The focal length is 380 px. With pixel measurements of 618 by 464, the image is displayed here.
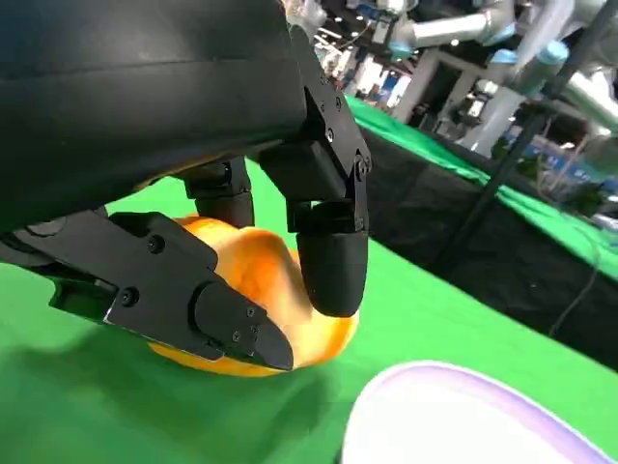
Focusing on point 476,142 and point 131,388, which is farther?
point 476,142

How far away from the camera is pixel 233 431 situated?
15.6cm

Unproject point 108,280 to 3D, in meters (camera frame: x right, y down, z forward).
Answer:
(-0.042, 0.010, 0.078)

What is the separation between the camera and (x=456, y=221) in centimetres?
74.8

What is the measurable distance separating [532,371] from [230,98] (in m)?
0.36

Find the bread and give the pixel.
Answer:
[260,290]

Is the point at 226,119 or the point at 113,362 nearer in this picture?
the point at 226,119

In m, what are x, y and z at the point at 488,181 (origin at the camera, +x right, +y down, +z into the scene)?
(0.326, -0.098, 0.711)

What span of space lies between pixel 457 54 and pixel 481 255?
5.75m

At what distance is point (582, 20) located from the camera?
4.487 ft

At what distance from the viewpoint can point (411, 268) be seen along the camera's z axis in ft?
1.42

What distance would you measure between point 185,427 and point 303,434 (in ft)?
0.17

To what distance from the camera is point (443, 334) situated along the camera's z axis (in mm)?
318

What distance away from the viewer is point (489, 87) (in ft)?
4.22

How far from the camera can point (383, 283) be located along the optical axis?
0.36 meters

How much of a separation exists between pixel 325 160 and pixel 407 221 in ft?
2.31

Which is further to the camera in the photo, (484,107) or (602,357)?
(484,107)

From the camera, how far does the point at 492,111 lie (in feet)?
4.54
